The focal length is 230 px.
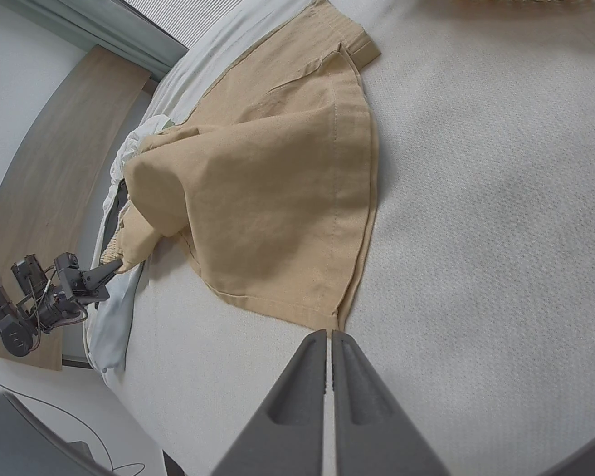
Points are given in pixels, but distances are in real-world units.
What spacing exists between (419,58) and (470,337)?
0.588ft

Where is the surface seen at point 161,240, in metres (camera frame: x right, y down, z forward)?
(-0.214, 0.008, 0.347)

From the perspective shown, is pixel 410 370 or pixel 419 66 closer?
pixel 410 370

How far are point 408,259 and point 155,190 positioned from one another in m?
0.210

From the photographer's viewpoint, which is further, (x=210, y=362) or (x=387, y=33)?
(x=210, y=362)

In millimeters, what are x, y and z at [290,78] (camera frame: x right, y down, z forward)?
(-10, -145, 188)

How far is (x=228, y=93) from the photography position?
0.314 m

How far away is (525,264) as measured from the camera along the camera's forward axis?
7.4 cm

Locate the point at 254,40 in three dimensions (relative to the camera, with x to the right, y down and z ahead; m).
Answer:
(-0.092, -0.361, 0.346)

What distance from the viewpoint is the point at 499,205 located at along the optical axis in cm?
8.4

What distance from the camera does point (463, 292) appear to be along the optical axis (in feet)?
0.297

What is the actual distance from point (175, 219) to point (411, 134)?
0.744ft

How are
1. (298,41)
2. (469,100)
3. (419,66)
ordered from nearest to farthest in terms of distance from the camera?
(469,100) < (419,66) < (298,41)

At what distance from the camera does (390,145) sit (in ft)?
0.425

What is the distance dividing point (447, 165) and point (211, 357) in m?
0.240

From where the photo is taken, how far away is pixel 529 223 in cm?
7.4

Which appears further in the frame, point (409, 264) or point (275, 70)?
point (275, 70)

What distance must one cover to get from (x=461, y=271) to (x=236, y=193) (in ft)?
0.426

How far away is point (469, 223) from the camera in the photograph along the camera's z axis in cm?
9.3

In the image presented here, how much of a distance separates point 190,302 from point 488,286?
10.49 inches

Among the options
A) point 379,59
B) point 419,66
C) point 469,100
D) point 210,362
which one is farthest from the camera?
point 210,362

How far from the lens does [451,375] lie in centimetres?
8.6

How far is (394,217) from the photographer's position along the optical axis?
12.0 cm
